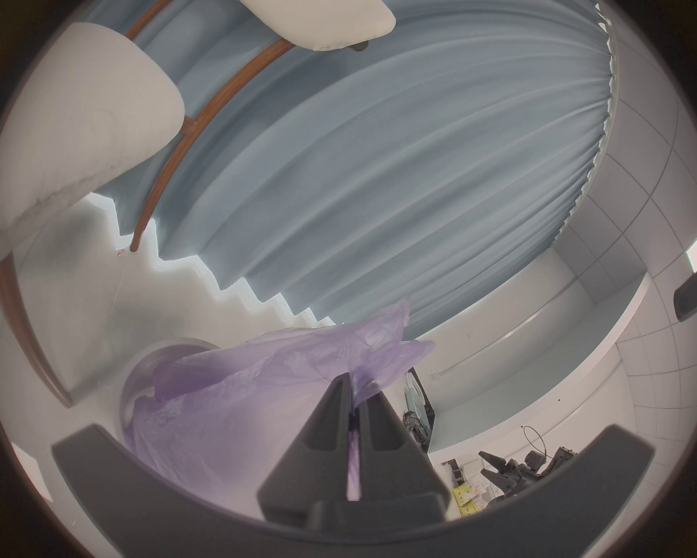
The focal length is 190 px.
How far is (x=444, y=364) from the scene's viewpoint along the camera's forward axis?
218.5cm

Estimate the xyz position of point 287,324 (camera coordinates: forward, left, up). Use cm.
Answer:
(82.7, 28.1, -20.1)

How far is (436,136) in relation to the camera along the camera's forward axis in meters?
0.386

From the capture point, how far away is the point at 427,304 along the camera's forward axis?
1.514 m

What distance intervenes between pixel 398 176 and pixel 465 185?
1.147 feet

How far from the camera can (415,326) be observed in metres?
1.891

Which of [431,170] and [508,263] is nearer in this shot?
[431,170]

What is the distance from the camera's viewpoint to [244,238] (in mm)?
499

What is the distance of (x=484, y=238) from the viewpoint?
96.8 cm

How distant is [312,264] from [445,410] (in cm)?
256.9

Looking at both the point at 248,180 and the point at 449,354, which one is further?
the point at 449,354

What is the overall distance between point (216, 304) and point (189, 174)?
39.9cm

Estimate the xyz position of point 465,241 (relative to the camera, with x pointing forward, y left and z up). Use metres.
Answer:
(0.909, -0.633, 0.210)

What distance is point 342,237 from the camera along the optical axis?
600 mm

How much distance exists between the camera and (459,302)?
187.6 centimetres

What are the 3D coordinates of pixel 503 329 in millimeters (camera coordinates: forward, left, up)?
(1957, -1997, -630)

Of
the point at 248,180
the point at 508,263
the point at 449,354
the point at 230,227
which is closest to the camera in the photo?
the point at 248,180

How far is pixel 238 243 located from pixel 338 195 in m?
0.326

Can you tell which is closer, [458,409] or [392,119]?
[392,119]

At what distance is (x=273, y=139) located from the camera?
0.320 m

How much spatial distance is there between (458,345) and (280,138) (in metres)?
2.712

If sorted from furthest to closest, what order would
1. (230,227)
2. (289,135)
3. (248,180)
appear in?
(230,227)
(248,180)
(289,135)

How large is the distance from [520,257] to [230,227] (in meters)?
2.409
